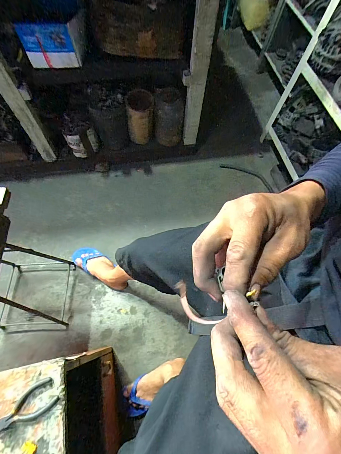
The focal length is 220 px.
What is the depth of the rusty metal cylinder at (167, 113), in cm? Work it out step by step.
Edge pixels: (169, 87), (169, 147)
Physical span: about 30.8 cm
Apparent span = 147 - 87 = 60 px
Depth = focal length * physical span / apparent span = 220 * 30.8 / 60 = 112.9 cm
